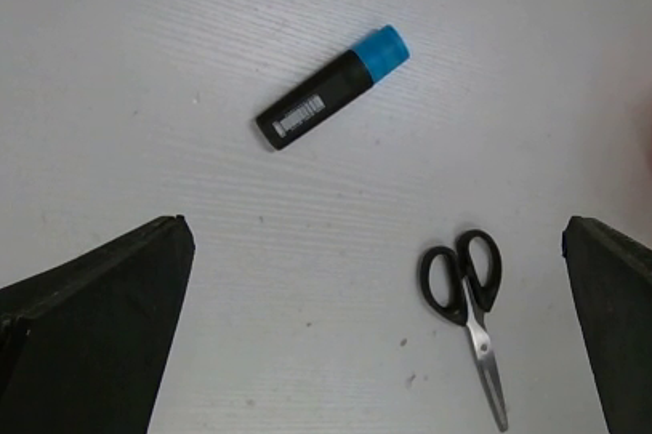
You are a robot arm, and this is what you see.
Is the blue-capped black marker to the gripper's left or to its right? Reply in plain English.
Relative to my fingers, the blue-capped black marker is on my left.

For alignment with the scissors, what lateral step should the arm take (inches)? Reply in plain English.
Centering the tool tip on the scissors calls for a sideways translation of 2.2 inches to the right.

